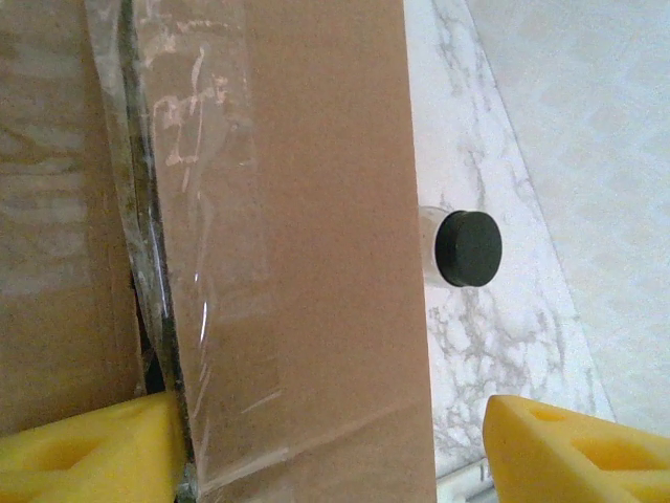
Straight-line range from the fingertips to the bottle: 6 inches.
